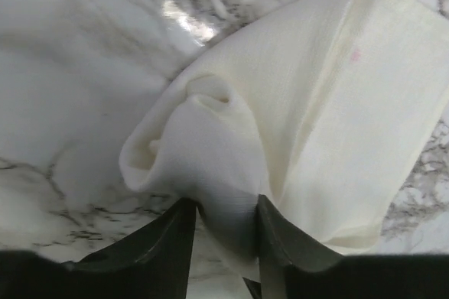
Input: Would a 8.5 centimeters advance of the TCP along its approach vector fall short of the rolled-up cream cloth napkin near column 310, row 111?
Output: No.
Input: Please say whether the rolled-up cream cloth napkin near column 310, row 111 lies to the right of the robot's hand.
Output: Yes.
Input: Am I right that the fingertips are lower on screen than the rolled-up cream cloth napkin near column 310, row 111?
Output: Yes.
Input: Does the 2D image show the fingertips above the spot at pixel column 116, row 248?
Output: Yes.
